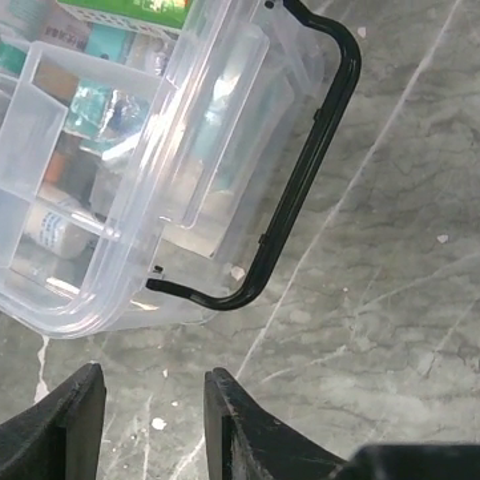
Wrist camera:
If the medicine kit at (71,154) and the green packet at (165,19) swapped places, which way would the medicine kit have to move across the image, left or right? right
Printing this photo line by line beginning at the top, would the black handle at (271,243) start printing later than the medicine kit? yes
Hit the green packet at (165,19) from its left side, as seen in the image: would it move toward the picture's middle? yes
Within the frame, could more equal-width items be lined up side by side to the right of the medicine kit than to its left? yes
